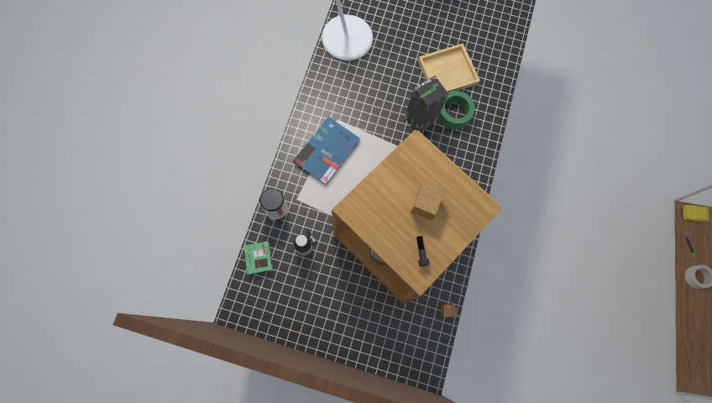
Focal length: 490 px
Work out how far the book at x=327, y=150 is from the bottle at x=303, y=245. I need it in meters.
0.33m.

Please compute the straight-line distance between the spot at x=217, y=388 and the spot at x=12, y=123. I need it in meters.
1.60m.

The bottle at x=303, y=245 nearer to the lens than the spot at x=217, y=388?
Yep.

is the book at x=327, y=150 nearer to camera compared to the spot at x=86, y=54
Yep.

I need to know which is nearer the camera, the spot at x=85, y=393 or the cube at x=448, y=311.
The cube at x=448, y=311.

